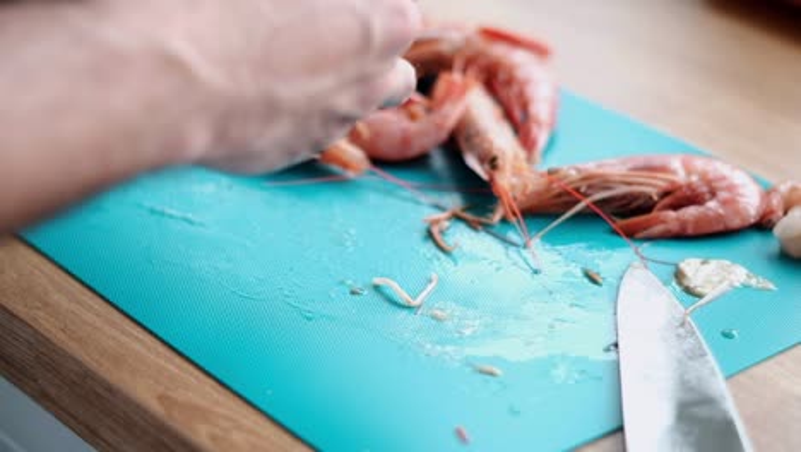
Measured across, the whole shrimp at (x=654, y=194) comes to forty millimetres.
Measured point to point, the shrimp debris at (x=404, y=293) and the whole shrimp at (x=654, y=194) are one hundred fifty-eight millimetres apart.
